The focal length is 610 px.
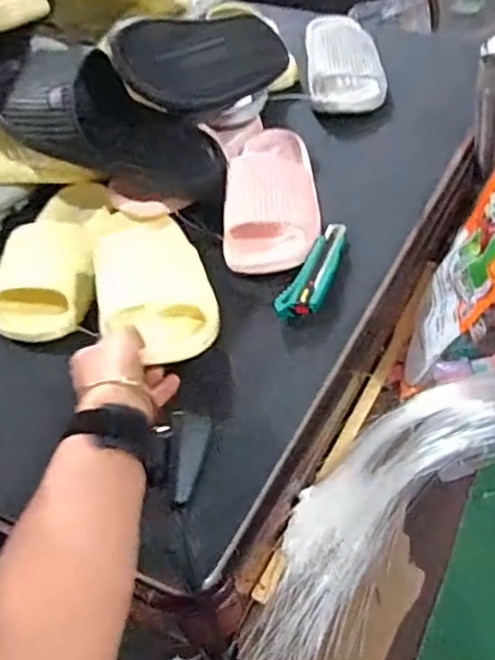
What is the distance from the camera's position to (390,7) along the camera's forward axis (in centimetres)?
137.5

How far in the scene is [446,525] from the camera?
0.55 metres

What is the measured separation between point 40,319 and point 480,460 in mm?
470

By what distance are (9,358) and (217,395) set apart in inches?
9.05

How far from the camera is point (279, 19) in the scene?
3.613 ft

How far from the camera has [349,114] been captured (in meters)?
0.93

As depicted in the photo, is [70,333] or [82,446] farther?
[70,333]

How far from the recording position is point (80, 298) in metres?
0.66

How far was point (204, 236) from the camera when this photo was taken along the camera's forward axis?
716mm

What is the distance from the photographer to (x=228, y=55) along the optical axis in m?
0.87

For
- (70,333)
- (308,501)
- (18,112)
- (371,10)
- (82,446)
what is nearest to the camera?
(82,446)

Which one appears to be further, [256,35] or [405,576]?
[256,35]

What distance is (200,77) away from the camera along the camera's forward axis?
2.852ft

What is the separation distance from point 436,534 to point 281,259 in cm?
33.6

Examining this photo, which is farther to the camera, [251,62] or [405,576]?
[251,62]

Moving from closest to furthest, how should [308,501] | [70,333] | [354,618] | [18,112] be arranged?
1. [354,618]
2. [308,501]
3. [70,333]
4. [18,112]

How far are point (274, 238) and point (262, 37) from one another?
30.6cm

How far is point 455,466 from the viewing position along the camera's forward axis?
1.931ft

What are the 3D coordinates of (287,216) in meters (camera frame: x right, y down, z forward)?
(0.049, -0.118, 0.728)

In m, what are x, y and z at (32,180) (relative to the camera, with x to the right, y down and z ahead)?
(-0.236, -0.154, 0.772)

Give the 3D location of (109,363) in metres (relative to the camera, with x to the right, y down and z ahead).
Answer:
(-0.104, 0.031, 0.488)

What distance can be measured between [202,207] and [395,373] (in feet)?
0.94

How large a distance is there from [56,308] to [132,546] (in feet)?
1.08
